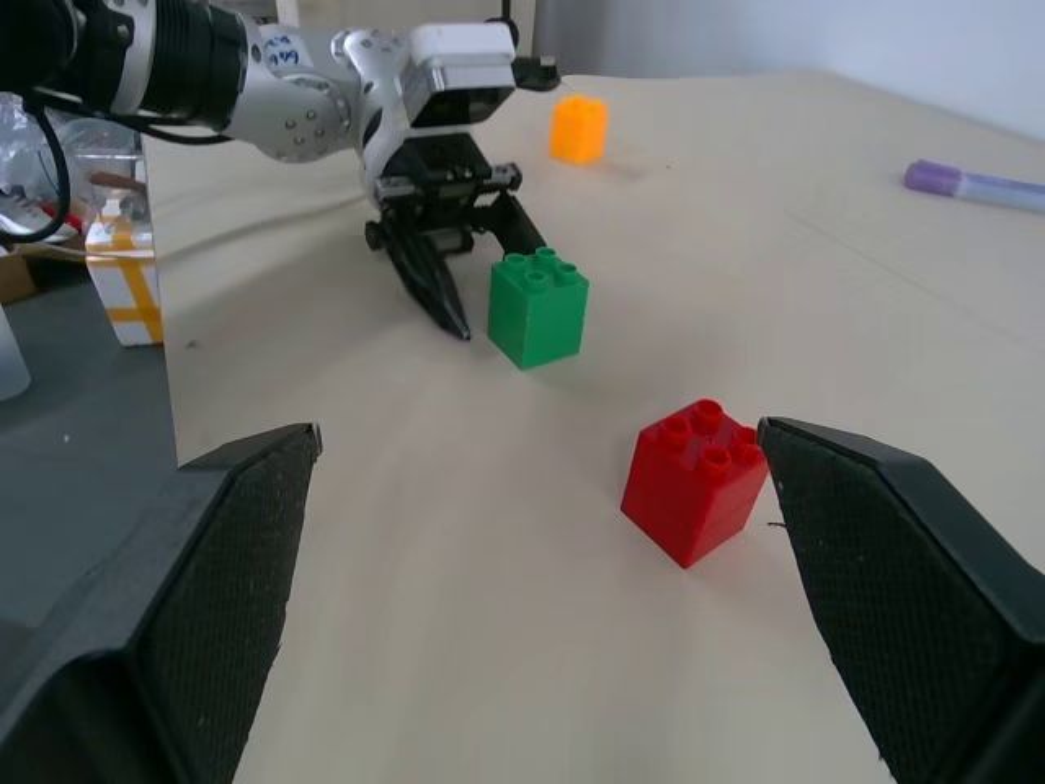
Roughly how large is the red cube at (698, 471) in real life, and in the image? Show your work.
Real size: about 4.9 cm
Endpoints: (643, 532), (741, 425)
Size in the image = sqrt((741 - 643)^2 + (532 - 425)^2) = 145 px
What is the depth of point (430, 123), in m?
0.306
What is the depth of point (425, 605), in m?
0.197
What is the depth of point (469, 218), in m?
0.348
